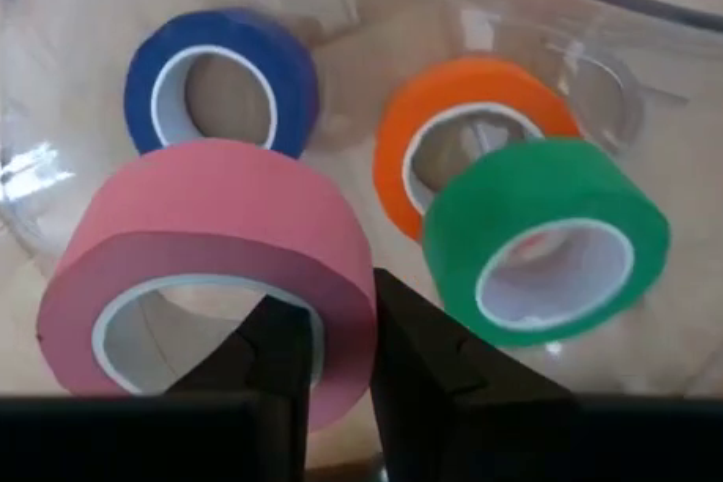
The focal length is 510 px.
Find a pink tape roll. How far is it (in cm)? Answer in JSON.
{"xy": [215, 208], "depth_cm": 7.9}
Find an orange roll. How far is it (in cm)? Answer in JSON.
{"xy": [473, 85], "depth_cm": 14.7}
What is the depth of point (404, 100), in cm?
16.1
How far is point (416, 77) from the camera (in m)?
0.170
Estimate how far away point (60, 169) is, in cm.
21.3
